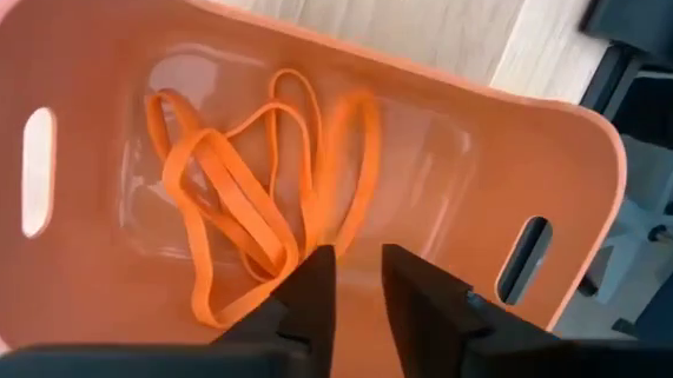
### Is the orange basket located at (x=292, y=159) leftward or rightward of the gripper?
left

### What is the forward (approach-axis) distance from the jaw tips to the orange basket located at (x=292, y=159)? [cm]
4.5

### Up or down in my own frame, to aim at the orange basket located at (x=292, y=159)?
up

